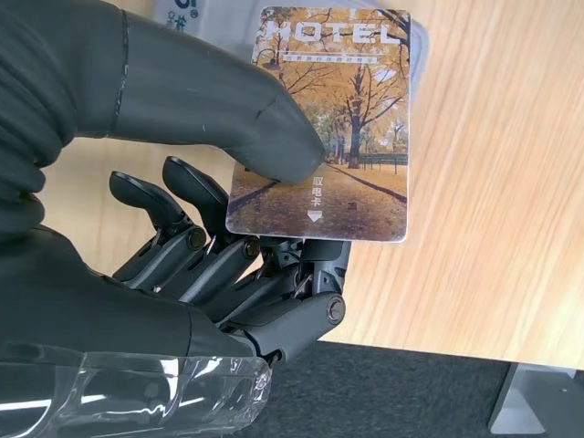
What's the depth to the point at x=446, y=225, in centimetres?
25.8 centimetres
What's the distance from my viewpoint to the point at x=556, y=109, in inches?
10.3 inches
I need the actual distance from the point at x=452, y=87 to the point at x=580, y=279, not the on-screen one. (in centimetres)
19.5 centimetres
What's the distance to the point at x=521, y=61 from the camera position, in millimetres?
247 millimetres
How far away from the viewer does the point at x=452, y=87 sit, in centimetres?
23.9 centimetres
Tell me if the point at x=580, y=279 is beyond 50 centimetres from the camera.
no
